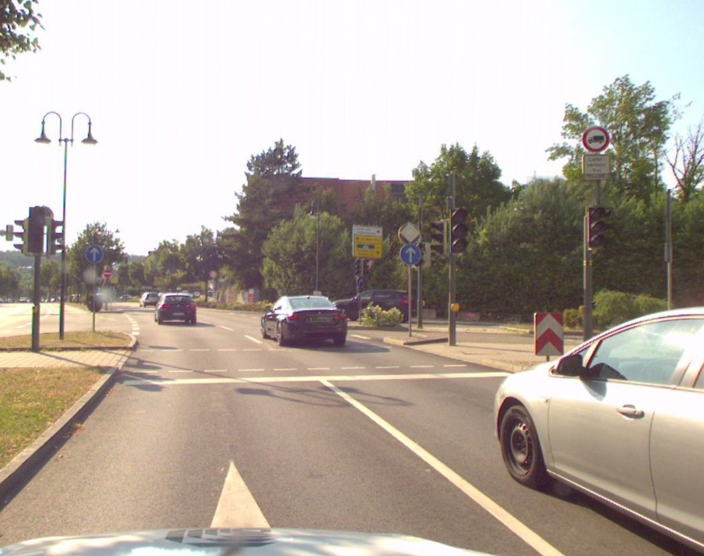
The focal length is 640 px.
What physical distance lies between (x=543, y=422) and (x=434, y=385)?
209 inches

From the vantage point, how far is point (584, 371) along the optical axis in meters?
4.37

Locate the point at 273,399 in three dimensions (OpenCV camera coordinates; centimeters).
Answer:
(-113, 165, 884)

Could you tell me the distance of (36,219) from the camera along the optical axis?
14434 mm

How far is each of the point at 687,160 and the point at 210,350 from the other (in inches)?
2252

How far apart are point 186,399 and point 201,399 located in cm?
23

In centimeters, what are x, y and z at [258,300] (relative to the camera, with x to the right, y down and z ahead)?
(-775, 177, 5141)

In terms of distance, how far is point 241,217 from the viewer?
5496 cm

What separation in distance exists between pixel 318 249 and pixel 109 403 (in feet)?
105

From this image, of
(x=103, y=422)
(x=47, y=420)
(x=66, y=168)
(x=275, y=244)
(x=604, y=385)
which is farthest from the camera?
(x=275, y=244)

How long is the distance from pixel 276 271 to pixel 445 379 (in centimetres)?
3687

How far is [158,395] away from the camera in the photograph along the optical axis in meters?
9.00

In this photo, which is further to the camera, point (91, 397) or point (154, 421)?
point (91, 397)

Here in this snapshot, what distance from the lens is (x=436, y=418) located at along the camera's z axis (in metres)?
7.84

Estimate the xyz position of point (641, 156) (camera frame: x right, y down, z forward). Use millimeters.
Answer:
(21493, -9233, 56277)

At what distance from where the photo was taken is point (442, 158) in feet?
185

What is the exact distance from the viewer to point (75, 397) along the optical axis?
7927mm

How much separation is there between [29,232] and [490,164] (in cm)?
4607

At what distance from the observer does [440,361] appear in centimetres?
1390

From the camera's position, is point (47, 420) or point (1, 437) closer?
point (1, 437)

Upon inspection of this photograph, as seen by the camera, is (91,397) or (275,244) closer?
(91,397)

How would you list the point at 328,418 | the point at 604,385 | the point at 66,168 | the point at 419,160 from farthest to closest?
the point at 419,160, the point at 66,168, the point at 328,418, the point at 604,385

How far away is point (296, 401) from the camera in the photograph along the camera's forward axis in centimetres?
864
